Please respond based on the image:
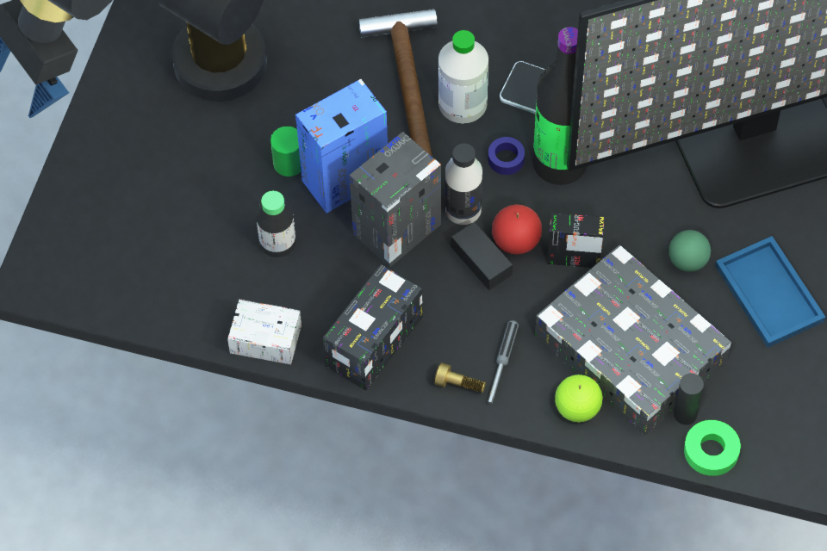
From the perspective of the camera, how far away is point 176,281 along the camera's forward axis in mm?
3214

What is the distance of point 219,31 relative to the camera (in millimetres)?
3198

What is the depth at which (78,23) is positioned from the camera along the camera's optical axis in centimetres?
431.1

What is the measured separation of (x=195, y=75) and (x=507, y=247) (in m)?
0.519

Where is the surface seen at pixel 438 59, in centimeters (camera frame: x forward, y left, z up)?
(325.6, -3.5, 29.7)

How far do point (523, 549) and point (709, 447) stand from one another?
771 mm

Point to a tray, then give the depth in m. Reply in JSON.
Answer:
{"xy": [769, 291], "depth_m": 3.192}

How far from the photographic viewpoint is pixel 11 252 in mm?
3239

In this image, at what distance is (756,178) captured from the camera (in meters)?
3.272

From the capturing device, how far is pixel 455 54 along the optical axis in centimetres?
322.8

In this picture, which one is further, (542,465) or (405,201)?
(542,465)

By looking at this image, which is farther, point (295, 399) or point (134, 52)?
point (295, 399)

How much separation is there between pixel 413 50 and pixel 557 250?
1.339 feet

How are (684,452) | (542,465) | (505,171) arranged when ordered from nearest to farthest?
(684,452)
(505,171)
(542,465)

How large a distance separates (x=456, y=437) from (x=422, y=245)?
725mm

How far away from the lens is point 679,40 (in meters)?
3.010

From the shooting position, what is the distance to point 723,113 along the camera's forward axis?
320.2cm

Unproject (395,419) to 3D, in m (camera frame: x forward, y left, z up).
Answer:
(3.909, 0.029, -0.238)
